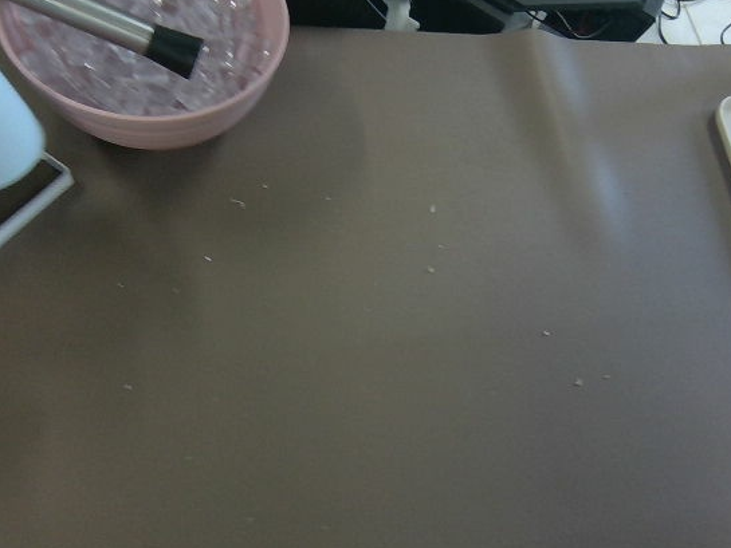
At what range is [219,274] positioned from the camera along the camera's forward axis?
1.588 feet

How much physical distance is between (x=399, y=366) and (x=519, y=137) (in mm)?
267

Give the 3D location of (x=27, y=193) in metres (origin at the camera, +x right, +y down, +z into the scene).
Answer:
(-0.250, -0.060, 0.471)

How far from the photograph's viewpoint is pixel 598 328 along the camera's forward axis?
54.0 centimetres

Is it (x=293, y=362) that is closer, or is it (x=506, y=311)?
(x=293, y=362)

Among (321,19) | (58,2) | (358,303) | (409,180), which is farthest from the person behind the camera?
(321,19)

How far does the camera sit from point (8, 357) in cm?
42.9

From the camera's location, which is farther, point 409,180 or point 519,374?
point 409,180

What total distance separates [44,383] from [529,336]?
14.44 inches

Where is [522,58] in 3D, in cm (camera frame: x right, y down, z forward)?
(16.3, -22.5, 64.6)

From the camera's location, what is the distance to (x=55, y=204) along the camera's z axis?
0.478 meters

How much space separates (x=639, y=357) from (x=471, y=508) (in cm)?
20.6

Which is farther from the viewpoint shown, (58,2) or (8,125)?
(58,2)

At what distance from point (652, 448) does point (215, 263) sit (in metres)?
0.385

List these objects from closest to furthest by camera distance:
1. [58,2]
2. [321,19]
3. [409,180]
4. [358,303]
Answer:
[58,2]
[358,303]
[409,180]
[321,19]

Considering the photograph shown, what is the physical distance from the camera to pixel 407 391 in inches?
18.87

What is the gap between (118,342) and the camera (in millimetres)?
448

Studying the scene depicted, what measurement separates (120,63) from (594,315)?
43.7 cm

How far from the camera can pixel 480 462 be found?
470 millimetres

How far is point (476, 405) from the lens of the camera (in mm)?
487

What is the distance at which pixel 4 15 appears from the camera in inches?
17.10

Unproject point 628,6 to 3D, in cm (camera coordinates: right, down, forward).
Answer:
(31.7, -32.4, 74.4)

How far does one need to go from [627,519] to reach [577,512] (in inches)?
1.69
